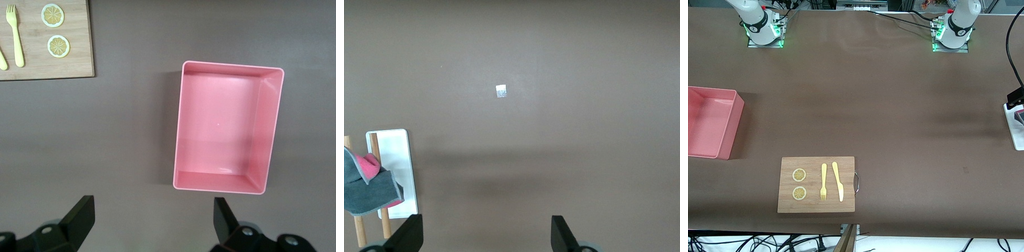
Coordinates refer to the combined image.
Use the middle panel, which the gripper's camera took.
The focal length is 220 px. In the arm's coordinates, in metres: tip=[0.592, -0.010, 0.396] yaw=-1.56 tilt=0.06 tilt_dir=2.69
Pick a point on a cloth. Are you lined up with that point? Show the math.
Cloth: at (360, 186)
Spot straight below the gripper: (502, 138)
Offset right in the image ≈ -0.284 m
Offset up in the image ≈ -0.069 m
Image right, in the arm's axes = (cos(yaw), sin(yaw)) = (cos(-1.56), sin(-1.56)) = (0.011, -1.000)
Image up, in the arm's axes = (-sin(yaw), cos(yaw)) = (1.000, 0.011)
Move = offset right × image right + offset up × image up = -0.284 × (0.011, -1.000) + (-0.069) × (1.000, 0.011) = (-0.072, 0.283) m
Goal = tip + move = (0.592, -0.010) + (-0.072, 0.283) = (0.520, 0.273) m
Length of the move = √((-0.072)² + 0.283²) = 0.292 m
Lined up (within 0.02 m)? 0.292 ≥ 0.02, so no
